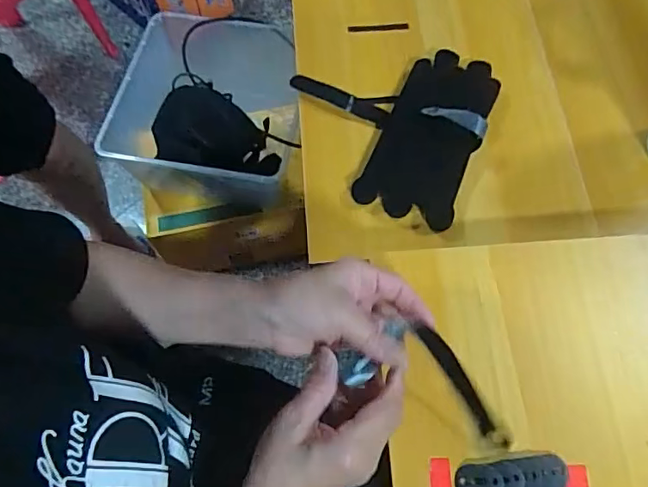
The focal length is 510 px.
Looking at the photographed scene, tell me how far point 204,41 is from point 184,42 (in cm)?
3.6

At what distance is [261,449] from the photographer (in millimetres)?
345

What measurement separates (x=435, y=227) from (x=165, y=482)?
0.36 metres

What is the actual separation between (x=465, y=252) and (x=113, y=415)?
0.33 m

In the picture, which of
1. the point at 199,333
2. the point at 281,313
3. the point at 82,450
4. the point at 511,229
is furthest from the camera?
the point at 511,229

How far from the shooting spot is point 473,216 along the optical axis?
0.55m

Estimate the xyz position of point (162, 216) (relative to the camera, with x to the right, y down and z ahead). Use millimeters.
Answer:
(-285, -49, 908)

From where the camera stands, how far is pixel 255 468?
340 millimetres

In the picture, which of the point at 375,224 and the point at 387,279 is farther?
the point at 375,224

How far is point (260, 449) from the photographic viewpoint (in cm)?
34.6

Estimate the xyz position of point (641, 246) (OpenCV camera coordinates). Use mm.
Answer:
(285, 3, 467)

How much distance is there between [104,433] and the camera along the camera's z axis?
0.947 feet

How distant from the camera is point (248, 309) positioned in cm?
37.0

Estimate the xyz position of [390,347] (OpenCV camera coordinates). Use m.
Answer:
(0.048, 0.076, 0.372)

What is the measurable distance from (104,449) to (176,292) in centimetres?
13.5

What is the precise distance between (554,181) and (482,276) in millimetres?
177

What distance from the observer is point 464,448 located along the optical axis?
405mm

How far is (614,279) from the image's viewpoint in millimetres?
461

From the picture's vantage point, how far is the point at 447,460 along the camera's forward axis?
40.4cm

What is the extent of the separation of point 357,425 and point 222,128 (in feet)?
1.96

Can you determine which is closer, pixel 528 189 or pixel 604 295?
pixel 604 295

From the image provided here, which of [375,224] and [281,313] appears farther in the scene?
[375,224]

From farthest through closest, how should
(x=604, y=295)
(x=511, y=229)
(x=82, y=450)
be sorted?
(x=511, y=229) > (x=604, y=295) > (x=82, y=450)
